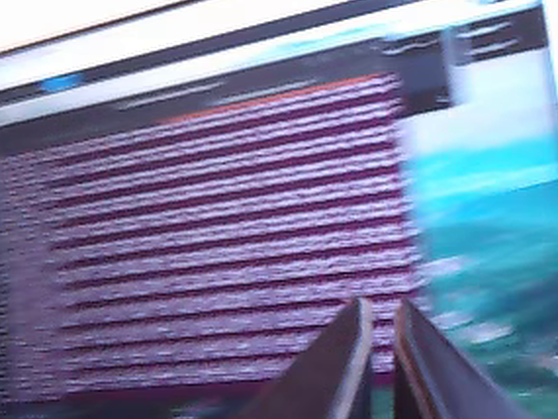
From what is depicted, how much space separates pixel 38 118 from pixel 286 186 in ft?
0.745

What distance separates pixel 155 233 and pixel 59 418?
16.1cm

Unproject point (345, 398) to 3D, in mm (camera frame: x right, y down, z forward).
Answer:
(7, 21, 100)

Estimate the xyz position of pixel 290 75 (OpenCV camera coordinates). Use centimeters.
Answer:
(0.7, -8.7, 57.5)

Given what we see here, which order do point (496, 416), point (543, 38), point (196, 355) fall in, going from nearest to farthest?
point (496, 416), point (543, 38), point (196, 355)

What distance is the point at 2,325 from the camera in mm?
715

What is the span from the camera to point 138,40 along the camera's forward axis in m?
0.641

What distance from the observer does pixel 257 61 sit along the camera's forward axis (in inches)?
23.14

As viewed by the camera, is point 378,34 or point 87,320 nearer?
point 378,34

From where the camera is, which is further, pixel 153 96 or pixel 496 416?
pixel 153 96

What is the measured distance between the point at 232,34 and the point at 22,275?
0.253 m

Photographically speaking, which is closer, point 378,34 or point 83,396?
point 378,34

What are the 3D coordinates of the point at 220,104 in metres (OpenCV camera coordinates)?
(-0.040, -0.071, 0.603)

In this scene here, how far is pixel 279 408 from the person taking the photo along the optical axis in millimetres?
98

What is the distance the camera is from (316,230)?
0.564 meters

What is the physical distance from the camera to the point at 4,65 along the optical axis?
0.711 meters

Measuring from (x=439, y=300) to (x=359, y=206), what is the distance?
0.249 feet

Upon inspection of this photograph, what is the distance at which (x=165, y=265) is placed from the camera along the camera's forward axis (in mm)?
628

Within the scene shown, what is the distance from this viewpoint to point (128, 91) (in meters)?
0.645

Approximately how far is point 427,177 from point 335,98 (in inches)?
3.16

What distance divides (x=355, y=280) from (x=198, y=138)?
151mm

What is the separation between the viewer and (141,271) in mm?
639

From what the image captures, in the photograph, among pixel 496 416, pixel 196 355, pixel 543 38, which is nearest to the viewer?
pixel 496 416
